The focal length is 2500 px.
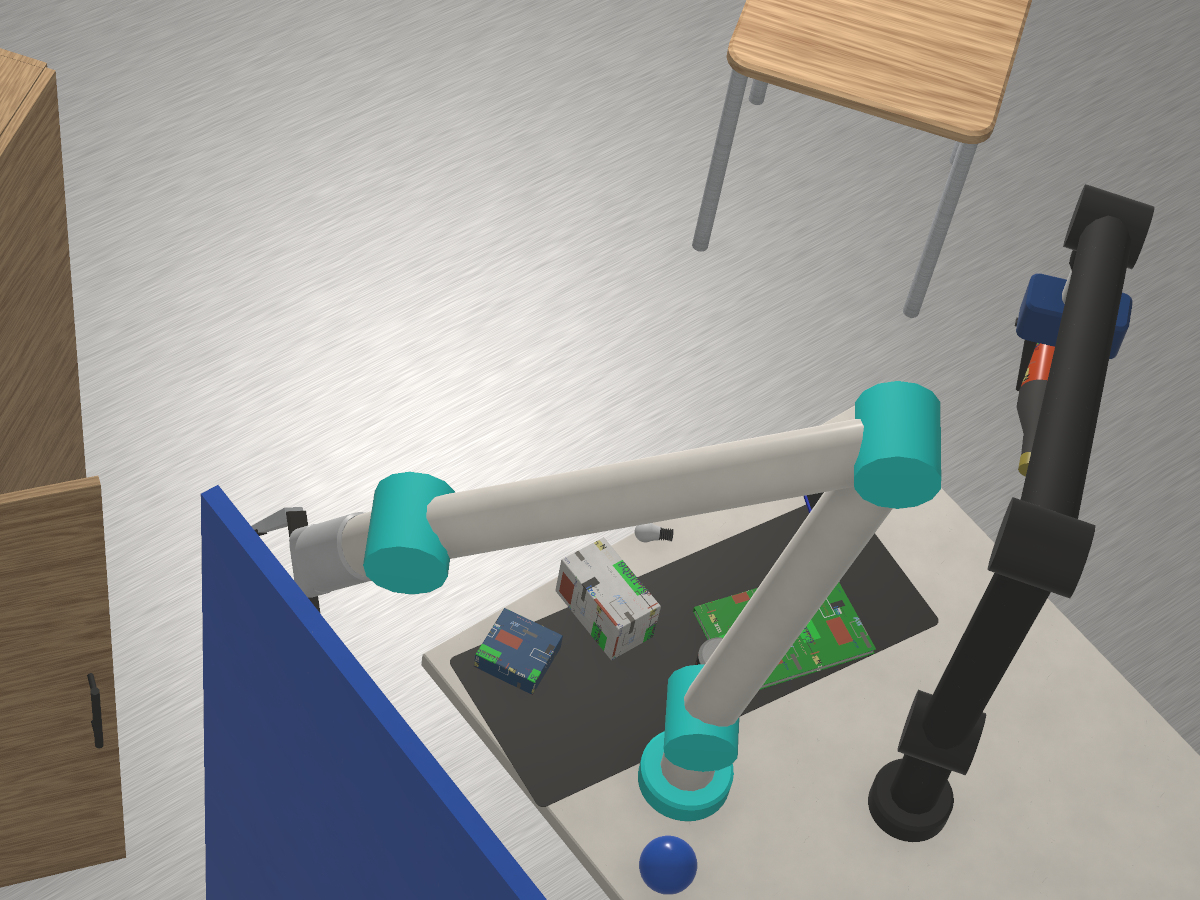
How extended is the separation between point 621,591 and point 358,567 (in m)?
0.570

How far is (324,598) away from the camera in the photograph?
12.506 ft

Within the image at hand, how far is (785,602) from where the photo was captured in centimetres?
259.0

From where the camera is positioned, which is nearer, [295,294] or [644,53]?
[295,294]

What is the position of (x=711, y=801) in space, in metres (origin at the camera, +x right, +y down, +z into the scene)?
(0.129, 0.408, 2.908)

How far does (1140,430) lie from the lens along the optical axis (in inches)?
165.44

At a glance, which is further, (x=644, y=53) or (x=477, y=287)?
(x=644, y=53)

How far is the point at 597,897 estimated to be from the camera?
3570 millimetres

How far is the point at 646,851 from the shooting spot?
2841 mm

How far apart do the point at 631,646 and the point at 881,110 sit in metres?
1.243

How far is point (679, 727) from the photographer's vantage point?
2795 mm

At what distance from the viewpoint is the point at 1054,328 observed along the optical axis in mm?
2928

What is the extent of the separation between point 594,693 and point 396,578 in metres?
0.589

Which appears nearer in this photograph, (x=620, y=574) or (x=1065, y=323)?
(x=1065, y=323)

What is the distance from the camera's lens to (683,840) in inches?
112.33

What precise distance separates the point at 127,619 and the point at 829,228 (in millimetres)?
1433

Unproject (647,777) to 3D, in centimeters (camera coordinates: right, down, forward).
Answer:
(5.5, 38.1, 291.6)
